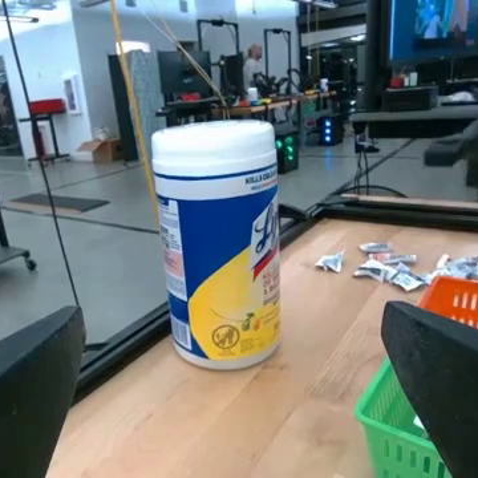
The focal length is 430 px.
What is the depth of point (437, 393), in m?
0.086
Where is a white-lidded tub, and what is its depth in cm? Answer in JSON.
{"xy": [218, 242], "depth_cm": 33.0}
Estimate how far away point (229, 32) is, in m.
4.932
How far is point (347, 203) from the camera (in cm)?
79.6
